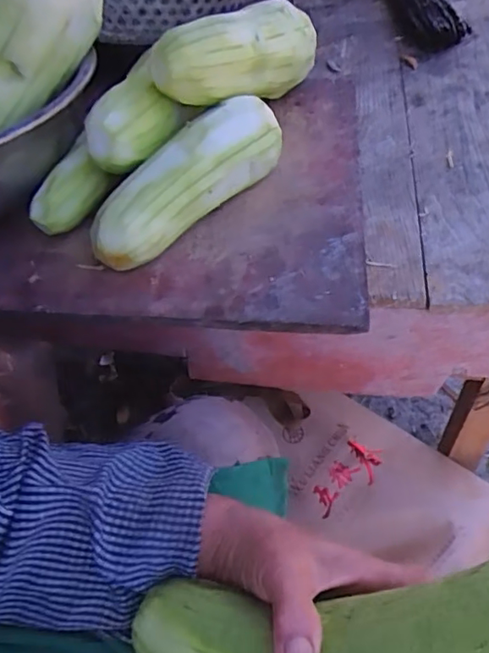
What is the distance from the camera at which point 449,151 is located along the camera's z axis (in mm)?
582

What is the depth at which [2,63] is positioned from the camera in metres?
0.445

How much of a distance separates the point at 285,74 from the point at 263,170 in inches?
4.90

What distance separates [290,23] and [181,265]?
0.965 ft

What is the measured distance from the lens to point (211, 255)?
0.482 meters

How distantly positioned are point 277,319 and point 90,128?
0.712 ft

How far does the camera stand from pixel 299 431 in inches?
28.77

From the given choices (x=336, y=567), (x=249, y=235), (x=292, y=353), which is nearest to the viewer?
(x=336, y=567)

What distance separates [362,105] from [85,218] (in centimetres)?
36.8

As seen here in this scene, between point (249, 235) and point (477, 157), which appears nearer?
point (249, 235)

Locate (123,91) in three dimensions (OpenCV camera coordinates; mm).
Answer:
(-105, -205, 484)

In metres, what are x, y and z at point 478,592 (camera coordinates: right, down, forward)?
(0.108, 0.122, 0.257)

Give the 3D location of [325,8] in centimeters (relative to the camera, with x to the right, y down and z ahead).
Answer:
(12.8, -50.3, 85.1)

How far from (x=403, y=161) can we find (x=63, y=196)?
34.2 cm

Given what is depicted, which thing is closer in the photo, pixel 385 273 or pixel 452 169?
pixel 385 273

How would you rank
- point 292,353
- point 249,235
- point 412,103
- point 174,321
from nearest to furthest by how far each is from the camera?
1. point 174,321
2. point 249,235
3. point 292,353
4. point 412,103

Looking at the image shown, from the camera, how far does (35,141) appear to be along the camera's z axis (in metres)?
0.484

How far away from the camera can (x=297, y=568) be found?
1.039 feet

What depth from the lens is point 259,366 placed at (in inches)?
23.14

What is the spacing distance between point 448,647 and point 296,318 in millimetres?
243

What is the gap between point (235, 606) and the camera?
0.330 m

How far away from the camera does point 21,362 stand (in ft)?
2.555

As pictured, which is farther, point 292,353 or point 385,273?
point 292,353
